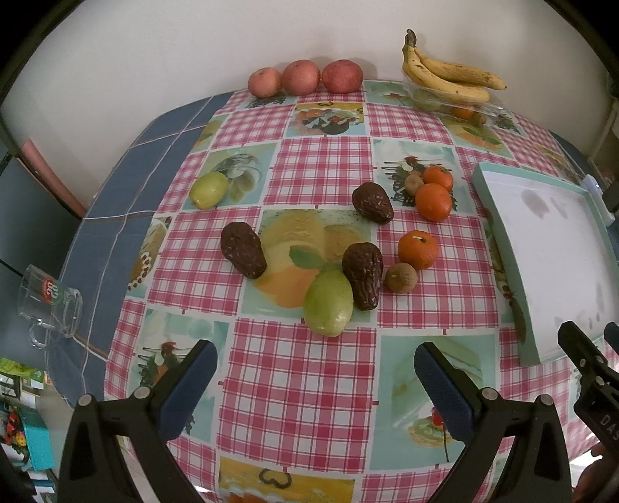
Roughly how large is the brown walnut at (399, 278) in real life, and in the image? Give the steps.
Real size ≈ 2.6 cm
Edge pixels: (395, 293), (405, 263)
Apparent size = sqrt((405 - 395)^2 + (293 - 263)^2) = 32 px
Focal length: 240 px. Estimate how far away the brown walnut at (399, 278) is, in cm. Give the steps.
Depth = focal length * real size / apparent size = 240 * 2.6 / 32 = 19.5 cm
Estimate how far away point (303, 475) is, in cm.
13.8
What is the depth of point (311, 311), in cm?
17.0
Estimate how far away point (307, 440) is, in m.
0.15
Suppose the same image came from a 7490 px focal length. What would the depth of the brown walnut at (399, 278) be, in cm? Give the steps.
Depth = focal length * real size / apparent size = 7490 * 2.6 / 32 = 608.6 cm
